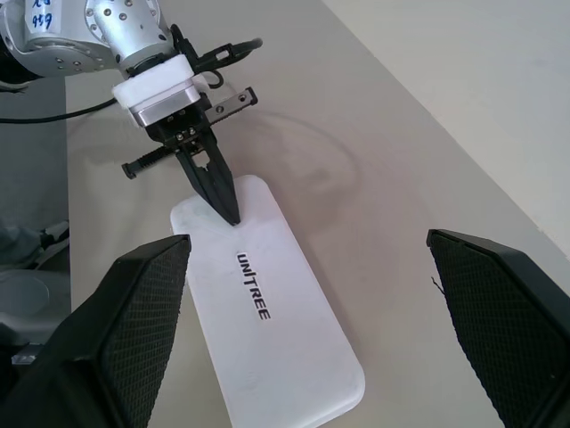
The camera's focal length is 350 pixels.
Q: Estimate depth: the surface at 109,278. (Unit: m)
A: Around 0.07 metres.
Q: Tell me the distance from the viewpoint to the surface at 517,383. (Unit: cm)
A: Around 6 centimetres.
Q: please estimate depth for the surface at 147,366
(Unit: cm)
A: Around 7 centimetres.
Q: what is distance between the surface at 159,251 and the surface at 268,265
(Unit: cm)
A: Around 22 centimetres.
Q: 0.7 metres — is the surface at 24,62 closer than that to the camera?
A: Yes.
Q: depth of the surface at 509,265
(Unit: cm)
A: Around 7 centimetres.
